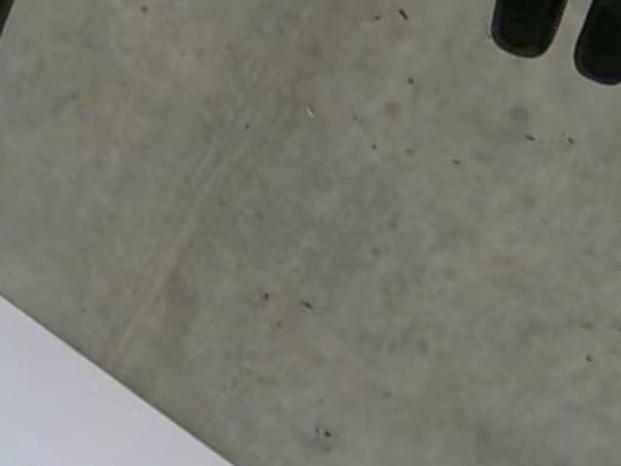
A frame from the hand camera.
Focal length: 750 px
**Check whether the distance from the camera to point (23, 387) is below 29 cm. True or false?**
False

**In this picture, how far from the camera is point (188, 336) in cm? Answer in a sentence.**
The range from the camera to point (188, 336) is 70.0 cm.

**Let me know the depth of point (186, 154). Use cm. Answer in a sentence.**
Measured from the camera, point (186, 154) is 68.7 cm away.

